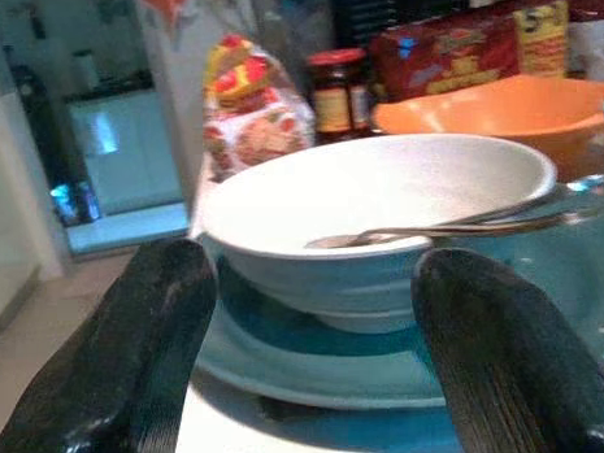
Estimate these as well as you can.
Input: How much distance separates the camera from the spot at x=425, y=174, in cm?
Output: 29.8
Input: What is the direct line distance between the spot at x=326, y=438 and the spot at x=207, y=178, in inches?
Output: 15.8
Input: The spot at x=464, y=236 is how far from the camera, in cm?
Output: 16.7
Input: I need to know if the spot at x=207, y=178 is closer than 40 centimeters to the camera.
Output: no
